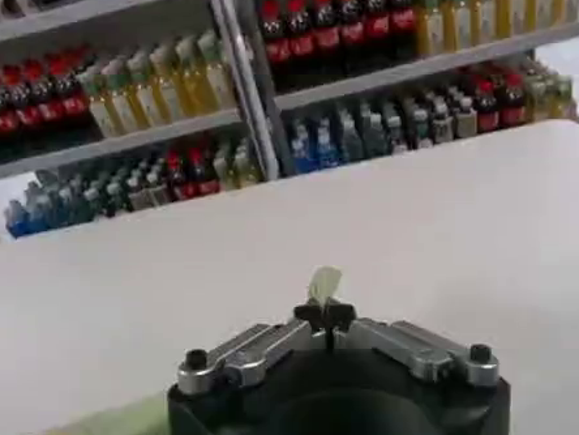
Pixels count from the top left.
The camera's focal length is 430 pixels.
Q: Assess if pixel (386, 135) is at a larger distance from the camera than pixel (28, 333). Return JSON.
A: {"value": true}
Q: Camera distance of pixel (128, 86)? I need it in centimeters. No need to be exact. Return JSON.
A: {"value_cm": 130}
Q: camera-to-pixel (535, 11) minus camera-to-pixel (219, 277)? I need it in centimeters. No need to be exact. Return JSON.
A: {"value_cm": 69}
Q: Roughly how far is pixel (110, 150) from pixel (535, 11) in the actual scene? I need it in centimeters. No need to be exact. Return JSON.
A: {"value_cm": 128}
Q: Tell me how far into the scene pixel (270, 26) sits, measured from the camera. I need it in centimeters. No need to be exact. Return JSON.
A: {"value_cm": 119}
